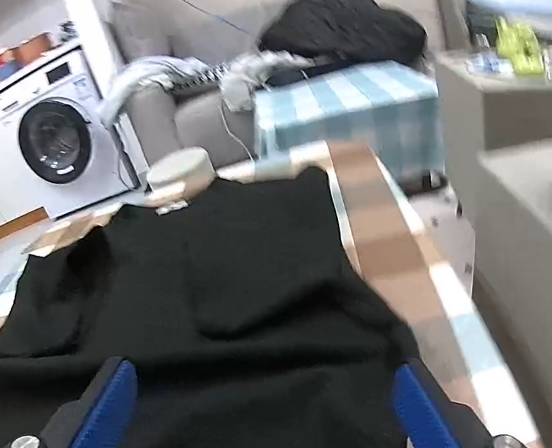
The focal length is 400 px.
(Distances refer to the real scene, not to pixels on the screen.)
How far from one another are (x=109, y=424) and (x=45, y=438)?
0.065 ft

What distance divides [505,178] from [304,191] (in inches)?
10.16

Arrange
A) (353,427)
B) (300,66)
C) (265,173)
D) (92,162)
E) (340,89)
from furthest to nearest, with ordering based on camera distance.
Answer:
(92,162) > (300,66) > (340,89) > (265,173) > (353,427)

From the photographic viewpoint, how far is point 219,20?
2372 millimetres

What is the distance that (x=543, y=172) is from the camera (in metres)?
0.369

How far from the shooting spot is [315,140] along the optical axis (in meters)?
1.277

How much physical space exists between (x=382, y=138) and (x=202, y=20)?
1.754 metres

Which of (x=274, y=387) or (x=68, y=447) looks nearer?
(x=68, y=447)

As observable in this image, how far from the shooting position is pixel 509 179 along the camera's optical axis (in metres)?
0.381

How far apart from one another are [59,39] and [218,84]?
113.2 cm

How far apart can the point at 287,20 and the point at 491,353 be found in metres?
2.020

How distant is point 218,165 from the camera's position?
2.045 meters

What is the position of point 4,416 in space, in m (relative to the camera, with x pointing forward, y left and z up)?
(0.303, 0.286, -0.194)

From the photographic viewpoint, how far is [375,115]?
4.049 feet

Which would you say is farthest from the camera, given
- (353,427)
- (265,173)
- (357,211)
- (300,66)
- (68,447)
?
(300,66)

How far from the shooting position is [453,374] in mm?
266

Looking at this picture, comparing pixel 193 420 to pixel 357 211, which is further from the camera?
pixel 357 211

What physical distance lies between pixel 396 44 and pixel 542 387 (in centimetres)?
169.1

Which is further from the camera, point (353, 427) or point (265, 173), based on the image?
point (265, 173)

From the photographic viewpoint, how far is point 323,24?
181.1cm

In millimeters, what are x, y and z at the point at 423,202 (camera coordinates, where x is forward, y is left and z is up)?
(1315, -519, 84)

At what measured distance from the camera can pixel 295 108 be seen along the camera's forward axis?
1379mm

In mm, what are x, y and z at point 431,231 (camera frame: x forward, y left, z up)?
(1167, -486, -17)
